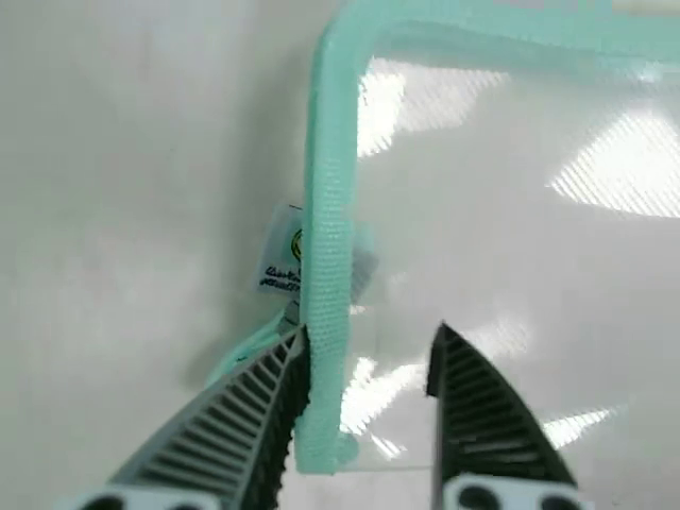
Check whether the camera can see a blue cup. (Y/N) N
Guess how far the point at (520, 355) is from the lens. (in centimetres) Digits only. 17.7
Give the pixel coordinates of the pouch. (499, 191)
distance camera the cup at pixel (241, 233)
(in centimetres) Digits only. not visible
